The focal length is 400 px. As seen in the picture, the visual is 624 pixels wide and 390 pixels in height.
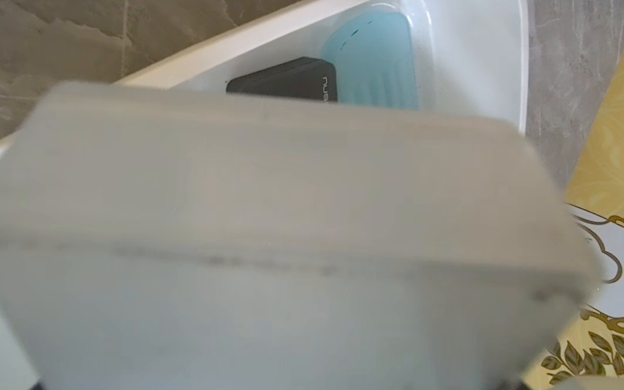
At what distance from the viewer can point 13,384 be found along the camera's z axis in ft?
0.572

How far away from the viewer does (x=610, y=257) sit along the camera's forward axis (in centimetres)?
66.7

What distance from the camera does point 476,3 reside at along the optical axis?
0.877 feet

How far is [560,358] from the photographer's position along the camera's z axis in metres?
0.721

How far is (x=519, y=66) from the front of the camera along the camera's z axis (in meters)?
0.284

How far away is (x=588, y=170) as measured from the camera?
0.682 m

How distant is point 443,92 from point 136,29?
254 mm

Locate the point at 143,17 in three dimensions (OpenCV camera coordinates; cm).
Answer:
(-9.0, -8.8, 19.2)

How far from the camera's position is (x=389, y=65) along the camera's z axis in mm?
283

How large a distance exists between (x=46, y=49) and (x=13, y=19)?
0.057ft

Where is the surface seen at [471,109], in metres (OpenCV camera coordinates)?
(0.131, -0.069, 0.336)

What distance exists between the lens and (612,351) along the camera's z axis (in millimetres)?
673

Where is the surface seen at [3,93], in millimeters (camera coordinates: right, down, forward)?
(-146, -45, 169)

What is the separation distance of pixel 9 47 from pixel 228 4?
0.373 ft

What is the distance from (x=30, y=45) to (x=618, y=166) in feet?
2.538

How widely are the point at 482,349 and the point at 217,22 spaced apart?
0.700 ft

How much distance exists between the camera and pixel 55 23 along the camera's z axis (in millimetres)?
170
